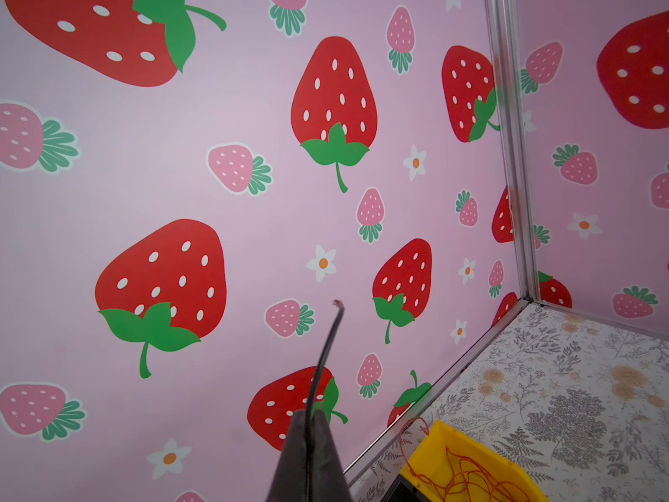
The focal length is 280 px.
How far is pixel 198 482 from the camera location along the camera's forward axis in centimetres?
44.5

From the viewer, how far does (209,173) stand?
39.7 centimetres

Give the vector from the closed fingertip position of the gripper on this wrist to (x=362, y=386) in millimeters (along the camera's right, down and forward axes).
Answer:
(66, 223, 516)

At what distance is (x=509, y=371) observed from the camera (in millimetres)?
668

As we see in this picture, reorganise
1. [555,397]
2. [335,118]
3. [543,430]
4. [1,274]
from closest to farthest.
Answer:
[1,274]
[335,118]
[543,430]
[555,397]

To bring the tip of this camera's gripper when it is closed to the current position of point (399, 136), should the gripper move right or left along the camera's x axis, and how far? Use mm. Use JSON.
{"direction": "right", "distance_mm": 131}

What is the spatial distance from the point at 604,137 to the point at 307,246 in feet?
2.00

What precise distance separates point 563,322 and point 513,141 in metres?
0.43

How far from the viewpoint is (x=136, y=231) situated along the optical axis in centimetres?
35.8

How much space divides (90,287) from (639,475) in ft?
2.76

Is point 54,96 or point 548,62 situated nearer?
point 54,96

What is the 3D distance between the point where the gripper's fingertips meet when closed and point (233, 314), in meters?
0.39

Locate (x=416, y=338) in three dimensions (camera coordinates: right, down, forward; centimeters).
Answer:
(18.8, 19.4, 67.3)

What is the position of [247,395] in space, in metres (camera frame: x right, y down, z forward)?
(-0.155, 0.238, 0.473)

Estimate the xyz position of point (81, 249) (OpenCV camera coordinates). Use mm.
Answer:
(-322, -3, 329)

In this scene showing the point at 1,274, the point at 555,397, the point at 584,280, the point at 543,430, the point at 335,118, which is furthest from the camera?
the point at 584,280

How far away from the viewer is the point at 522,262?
832 millimetres

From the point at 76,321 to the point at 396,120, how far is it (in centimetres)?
59.3

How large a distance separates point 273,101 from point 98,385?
45.7cm

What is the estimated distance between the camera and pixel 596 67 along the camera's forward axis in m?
0.56

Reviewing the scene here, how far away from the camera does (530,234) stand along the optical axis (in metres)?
0.80

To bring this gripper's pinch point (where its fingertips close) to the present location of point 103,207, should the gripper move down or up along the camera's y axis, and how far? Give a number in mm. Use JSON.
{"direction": "up", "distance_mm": 107}

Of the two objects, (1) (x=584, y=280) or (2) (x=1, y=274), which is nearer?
(2) (x=1, y=274)

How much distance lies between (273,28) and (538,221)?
0.75 m

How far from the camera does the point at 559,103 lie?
0.63 meters

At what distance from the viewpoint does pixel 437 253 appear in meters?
0.67
